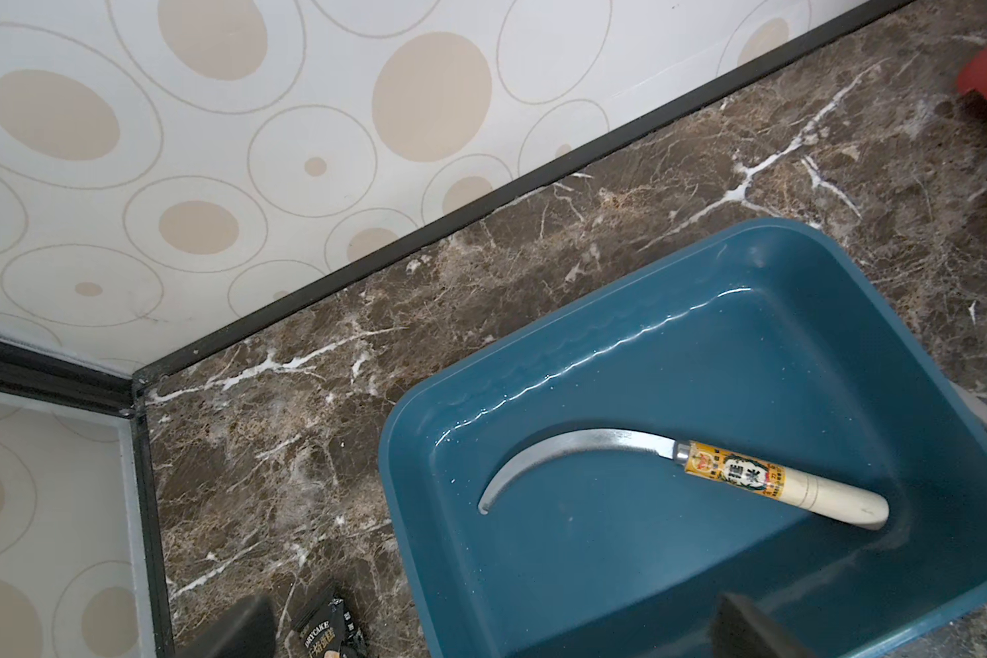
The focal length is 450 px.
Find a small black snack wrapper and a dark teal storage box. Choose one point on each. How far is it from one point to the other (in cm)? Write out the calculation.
Small black snack wrapper: pixel (335, 651), depth ~ 33.6 cm
Dark teal storage box: pixel (723, 355), depth ~ 35.7 cm
Gap across the image ~ 37.0 cm
Depth gap = 35.7 - 33.6 = 2.1 cm
Straight-line distance = sqrt(gap across the image**2 + depth gap**2) = sqrt(37.0**2 + 2.1**2) = 37.1 cm
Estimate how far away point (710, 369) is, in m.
0.356
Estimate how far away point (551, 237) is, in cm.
42.5
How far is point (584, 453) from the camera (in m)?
0.357
